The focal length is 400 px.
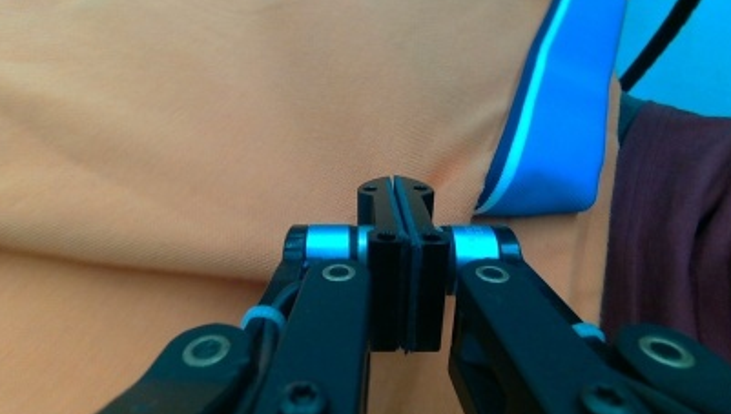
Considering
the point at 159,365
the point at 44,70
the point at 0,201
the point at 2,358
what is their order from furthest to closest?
the point at 44,70 > the point at 0,201 > the point at 2,358 > the point at 159,365

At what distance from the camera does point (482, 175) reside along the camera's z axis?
15.7 cm

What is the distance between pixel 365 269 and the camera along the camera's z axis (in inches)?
3.03

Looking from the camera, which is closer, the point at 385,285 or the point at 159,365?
the point at 159,365

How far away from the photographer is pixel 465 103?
0.178 metres

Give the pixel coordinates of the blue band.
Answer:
(555,126)

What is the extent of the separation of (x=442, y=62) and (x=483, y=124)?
0.047m

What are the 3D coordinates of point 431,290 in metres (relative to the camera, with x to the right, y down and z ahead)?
(0.014, 0.018, 0.083)

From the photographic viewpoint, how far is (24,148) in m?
0.164

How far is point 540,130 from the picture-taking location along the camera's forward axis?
0.156m

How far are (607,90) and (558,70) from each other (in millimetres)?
23

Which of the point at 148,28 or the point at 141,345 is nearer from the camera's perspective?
the point at 141,345

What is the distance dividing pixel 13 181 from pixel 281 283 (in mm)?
146

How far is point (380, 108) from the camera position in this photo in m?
0.180

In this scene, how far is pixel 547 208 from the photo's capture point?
148 mm

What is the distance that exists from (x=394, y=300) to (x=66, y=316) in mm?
110

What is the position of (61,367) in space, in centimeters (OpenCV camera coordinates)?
(-9.0, 4.8, 11.4)

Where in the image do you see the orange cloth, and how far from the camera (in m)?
(199, 126), 0.173 m

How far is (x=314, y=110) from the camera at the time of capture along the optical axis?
0.180 metres
